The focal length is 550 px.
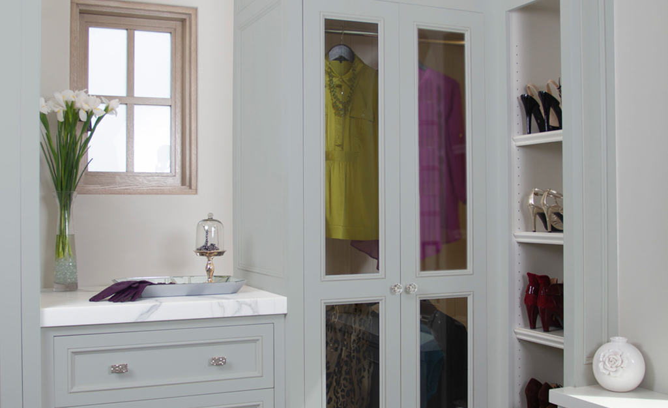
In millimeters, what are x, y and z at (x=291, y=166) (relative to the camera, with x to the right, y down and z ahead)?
(-148, -131, 1929)

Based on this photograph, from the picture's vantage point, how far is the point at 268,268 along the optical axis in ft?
6.80

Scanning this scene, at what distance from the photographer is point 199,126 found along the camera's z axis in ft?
8.05

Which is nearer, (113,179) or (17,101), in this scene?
(17,101)

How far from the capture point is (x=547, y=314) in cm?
205

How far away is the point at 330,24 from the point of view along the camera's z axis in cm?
201

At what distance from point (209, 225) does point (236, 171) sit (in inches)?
11.1

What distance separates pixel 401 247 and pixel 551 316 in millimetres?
621

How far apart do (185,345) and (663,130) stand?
171 centimetres

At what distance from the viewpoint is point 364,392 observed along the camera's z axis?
2.03 m

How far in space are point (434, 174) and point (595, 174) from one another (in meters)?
0.56

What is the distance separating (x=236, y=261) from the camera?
7.75 ft

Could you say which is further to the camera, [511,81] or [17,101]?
[511,81]

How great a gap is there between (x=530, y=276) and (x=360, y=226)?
681mm

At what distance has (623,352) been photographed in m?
1.78

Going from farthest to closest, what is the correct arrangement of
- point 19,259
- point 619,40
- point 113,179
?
point 113,179, point 619,40, point 19,259

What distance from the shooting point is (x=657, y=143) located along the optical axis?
182cm

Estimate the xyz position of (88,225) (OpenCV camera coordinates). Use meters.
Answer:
(-1.02, 0.09, 2.31)

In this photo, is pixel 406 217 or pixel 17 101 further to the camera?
pixel 406 217

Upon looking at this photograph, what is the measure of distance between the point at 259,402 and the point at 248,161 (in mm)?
928

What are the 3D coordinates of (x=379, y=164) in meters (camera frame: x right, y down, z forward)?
(0.17, -0.15, 2.04)

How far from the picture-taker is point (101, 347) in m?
1.73

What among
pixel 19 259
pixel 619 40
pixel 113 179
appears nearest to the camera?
pixel 19 259
